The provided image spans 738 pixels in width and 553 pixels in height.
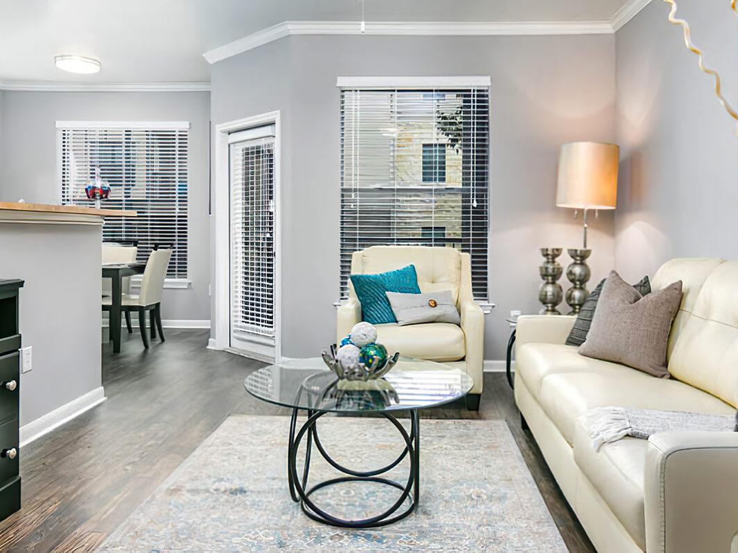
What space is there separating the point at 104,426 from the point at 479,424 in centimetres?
205

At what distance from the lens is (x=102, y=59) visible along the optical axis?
563cm

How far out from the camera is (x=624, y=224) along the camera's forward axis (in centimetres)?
442

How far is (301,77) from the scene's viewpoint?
4.70 metres

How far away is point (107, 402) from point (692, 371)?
10.5 feet

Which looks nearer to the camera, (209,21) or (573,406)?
(573,406)

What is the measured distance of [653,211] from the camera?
12.7 ft

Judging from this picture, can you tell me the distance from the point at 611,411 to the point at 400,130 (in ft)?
10.9

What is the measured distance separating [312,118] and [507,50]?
5.35ft

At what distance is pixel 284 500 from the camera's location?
7.56 feet

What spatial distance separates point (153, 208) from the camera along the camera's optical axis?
6.69 m

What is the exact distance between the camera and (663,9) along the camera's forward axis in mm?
3789

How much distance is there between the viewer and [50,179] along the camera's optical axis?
6.63m

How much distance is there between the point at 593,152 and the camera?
408 centimetres

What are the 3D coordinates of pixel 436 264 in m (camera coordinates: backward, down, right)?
(-4.19, -0.09, 0.48)

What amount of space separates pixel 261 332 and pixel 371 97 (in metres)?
2.21

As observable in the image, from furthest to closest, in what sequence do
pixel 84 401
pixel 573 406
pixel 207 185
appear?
pixel 207 185 → pixel 84 401 → pixel 573 406

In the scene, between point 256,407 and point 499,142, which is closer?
point 256,407

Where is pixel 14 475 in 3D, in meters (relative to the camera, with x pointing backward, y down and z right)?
(-2.20, 0.74, -1.32)

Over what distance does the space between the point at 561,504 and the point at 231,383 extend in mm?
2610

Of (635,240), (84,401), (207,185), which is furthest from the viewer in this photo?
(207,185)

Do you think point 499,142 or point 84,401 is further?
point 499,142

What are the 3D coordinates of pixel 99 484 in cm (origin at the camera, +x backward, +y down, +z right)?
(-244, 86, -111)
